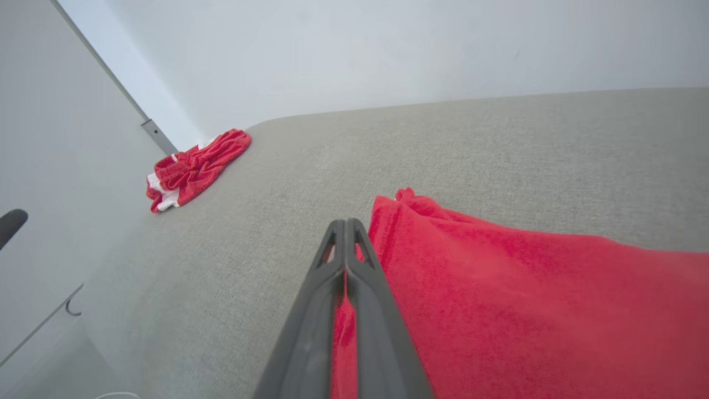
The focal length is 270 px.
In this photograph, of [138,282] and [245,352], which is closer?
[245,352]

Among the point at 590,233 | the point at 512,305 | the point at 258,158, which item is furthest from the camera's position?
the point at 258,158

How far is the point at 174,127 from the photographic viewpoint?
1.070 metres

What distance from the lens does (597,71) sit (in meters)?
0.423

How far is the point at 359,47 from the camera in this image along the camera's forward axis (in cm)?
57.4

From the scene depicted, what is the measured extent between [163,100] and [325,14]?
0.821 meters

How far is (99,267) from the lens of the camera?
0.408m

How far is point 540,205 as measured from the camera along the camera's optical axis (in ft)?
0.678

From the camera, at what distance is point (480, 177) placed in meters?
0.248

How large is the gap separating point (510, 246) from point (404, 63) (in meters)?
0.524

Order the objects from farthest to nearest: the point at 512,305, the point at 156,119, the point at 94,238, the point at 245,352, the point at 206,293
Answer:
the point at 156,119 > the point at 94,238 > the point at 206,293 > the point at 245,352 > the point at 512,305

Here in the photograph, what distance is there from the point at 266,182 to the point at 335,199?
0.423 feet

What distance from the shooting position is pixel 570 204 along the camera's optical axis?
199 millimetres

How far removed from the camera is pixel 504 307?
12.3cm

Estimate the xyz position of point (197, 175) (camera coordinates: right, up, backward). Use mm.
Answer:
(-251, 70, -427)

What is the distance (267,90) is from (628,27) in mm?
774

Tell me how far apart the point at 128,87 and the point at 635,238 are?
52.27 inches

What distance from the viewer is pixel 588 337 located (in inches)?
4.21

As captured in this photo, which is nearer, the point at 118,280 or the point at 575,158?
the point at 575,158

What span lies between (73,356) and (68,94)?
0.783m

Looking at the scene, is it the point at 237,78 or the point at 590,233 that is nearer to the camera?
the point at 590,233

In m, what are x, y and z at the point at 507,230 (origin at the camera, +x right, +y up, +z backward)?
(0.091, -0.007, -0.161)

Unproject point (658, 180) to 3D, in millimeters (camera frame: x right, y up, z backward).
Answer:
(225, 28, -189)
